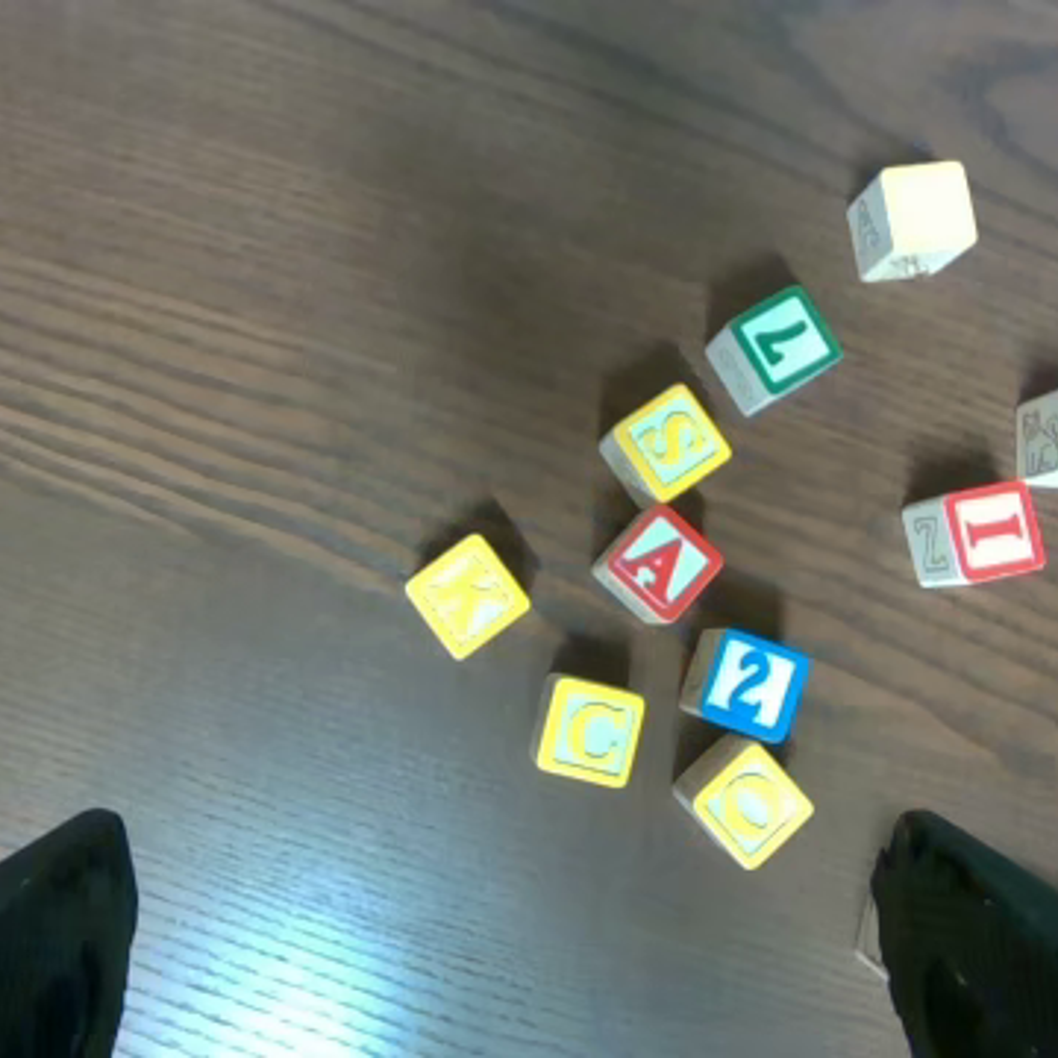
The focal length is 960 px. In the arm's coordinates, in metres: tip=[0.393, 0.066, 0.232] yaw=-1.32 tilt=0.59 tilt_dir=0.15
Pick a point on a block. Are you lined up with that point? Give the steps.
Block: pixel (912, 210)
Spot straight below the gripper: (444, 717)
Gap right in the picture ≈ 0.157 m
Gap up in the picture ≈ 0.174 m
Picture right, in the arm's axes = (cos(yaw), sin(yaw)) = (cos(-1.32), sin(-1.32)) = (0.248, -0.969)
Picture up, in the arm's axes = (-sin(yaw), cos(yaw)) = (0.969, 0.248)
Move = gap right × picture right + gap up × picture up = 0.157 × (0.248, -0.969) + 0.174 × (0.969, 0.248) = (0.208, -0.109) m
Target = tip + move = (0.393, 0.066) + (0.208, -0.109) = (0.601, -0.043) m
Distance to move = √(0.208² + (-0.109)²) = 0.235 m
Lined up (within 0.02 m)? 0.235 ≥ 0.02, so no
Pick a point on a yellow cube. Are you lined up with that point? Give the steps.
Yellow cube: pixel (468, 598)
Spot straight below the gripper: (444, 717)
Gap right in the picture ≈ 0.006 m
Gap up in the picture ≈ 0.040 m
Picture right, in the arm's axes = (cos(yaw), sin(yaw)) = (cos(-1.32), sin(-1.32)) = (0.248, -0.969)
Picture up, in the arm's axes = (-sin(yaw), cos(yaw)) = (0.969, 0.248)
Move = gap right × picture right + gap up × picture up = 0.006 × (0.248, -0.969) + 0.040 × (0.969, 0.248) = (0.040, 0.004) m
Target = tip + move = (0.393, 0.066) + (0.040, 0.004) = (0.433, 0.070) m
Distance to move = √(0.040² + 0.004²) = 0.040 m
Lined up (within 0.02 m)? 0.040 ≥ 0.02, so no
